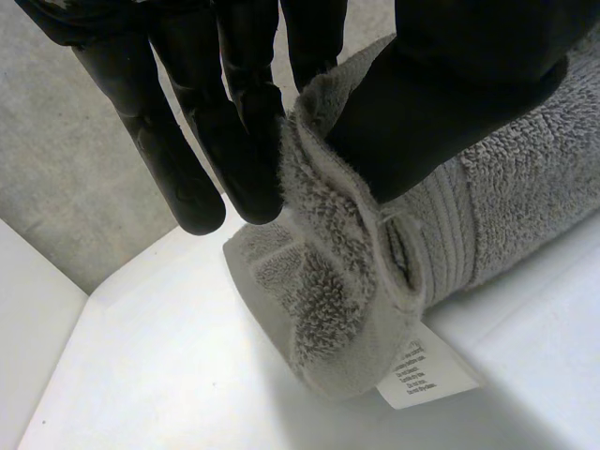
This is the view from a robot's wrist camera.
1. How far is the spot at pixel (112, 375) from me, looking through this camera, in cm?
34.3 cm.
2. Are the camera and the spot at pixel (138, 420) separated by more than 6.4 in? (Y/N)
Y.
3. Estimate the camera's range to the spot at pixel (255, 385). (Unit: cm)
22.6 cm.
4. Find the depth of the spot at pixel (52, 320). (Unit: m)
0.502 m.
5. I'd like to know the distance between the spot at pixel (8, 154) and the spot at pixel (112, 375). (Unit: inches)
16.3 in.
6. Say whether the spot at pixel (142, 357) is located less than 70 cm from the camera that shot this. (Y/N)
Y.
